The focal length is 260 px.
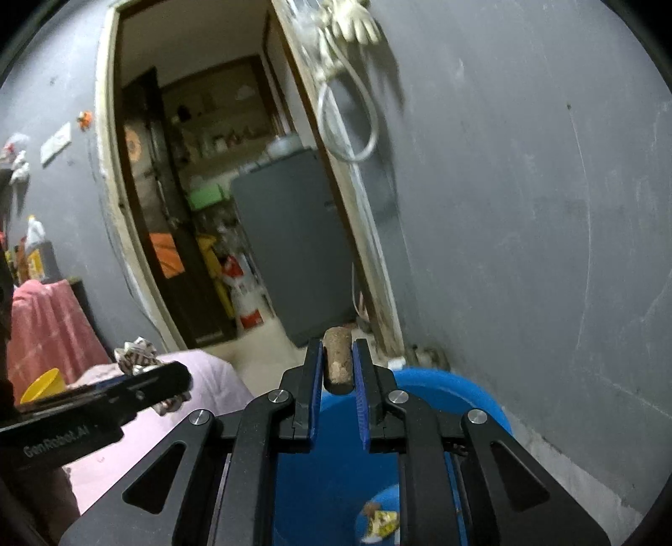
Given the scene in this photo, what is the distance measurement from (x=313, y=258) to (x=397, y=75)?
825 mm

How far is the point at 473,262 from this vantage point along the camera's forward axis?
54.5 cm

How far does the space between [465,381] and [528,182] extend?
338 millimetres

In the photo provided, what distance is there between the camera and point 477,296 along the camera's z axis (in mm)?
570

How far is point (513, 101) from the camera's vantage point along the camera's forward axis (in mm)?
264

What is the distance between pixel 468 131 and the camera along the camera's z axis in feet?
1.29

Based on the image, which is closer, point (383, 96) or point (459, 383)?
point (459, 383)

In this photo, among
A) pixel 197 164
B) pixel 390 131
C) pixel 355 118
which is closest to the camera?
pixel 390 131

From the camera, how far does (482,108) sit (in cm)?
33.1

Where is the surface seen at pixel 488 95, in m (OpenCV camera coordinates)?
(0.271, -0.322, 0.303)

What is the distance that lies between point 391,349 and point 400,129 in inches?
29.89

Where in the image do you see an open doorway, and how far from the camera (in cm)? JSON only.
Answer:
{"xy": [201, 189], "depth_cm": 162.3}

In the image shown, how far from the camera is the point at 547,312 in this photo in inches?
14.30

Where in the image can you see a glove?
[357, 21]

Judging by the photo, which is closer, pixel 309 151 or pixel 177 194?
pixel 309 151

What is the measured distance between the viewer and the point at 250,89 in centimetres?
159.5

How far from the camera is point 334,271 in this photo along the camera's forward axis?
119.2 cm

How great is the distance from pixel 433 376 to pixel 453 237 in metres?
0.41

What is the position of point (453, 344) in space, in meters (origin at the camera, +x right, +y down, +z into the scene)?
(0.383, 0.206, 0.743)

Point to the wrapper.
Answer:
(134,355)

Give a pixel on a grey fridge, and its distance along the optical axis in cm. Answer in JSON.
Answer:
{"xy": [293, 243], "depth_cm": 110.5}
